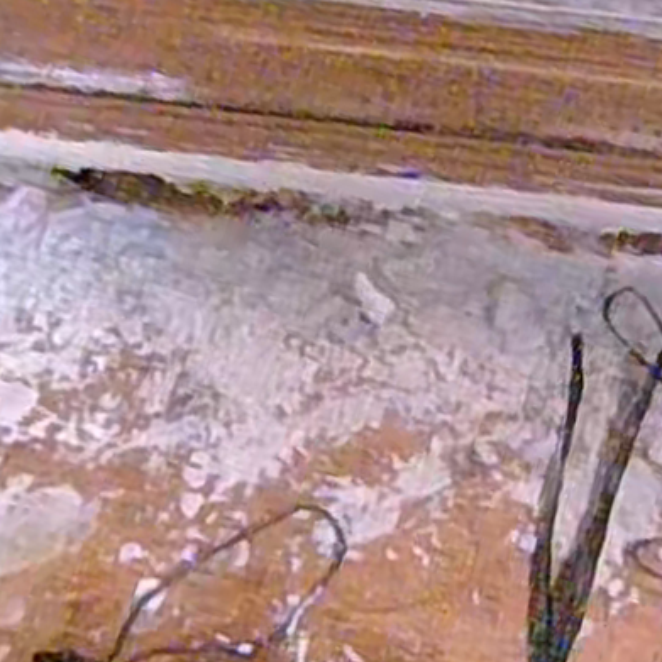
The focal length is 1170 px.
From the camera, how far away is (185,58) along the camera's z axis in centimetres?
50.1

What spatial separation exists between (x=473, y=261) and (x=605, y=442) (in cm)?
9.9

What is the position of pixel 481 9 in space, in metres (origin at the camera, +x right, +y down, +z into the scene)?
(0.071, -0.152, 0.544)

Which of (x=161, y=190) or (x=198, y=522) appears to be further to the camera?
(x=161, y=190)

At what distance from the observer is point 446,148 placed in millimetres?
478

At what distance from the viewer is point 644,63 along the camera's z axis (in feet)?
1.636

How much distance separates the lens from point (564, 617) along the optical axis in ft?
1.322

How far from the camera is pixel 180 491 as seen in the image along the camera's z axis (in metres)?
0.430

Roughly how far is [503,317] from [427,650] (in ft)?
0.474

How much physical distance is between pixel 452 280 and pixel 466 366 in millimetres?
42

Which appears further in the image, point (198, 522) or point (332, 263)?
point (332, 263)

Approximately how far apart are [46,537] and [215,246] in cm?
14.1

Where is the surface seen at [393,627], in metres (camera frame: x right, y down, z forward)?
(0.021, 0.099, 0.400)

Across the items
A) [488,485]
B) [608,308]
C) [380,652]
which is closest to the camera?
[380,652]

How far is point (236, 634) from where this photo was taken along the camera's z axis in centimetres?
39.7

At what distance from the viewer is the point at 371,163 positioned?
1.560 feet

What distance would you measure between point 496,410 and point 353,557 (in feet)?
0.275

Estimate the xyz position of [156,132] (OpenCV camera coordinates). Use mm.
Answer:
(-71, -81, 482)

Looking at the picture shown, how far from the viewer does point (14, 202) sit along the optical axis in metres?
0.517

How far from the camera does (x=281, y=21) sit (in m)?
0.505

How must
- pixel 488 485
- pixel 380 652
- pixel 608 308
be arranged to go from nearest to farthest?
pixel 380 652, pixel 488 485, pixel 608 308

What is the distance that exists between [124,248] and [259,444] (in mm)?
112

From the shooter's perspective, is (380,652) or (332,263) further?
(332,263)
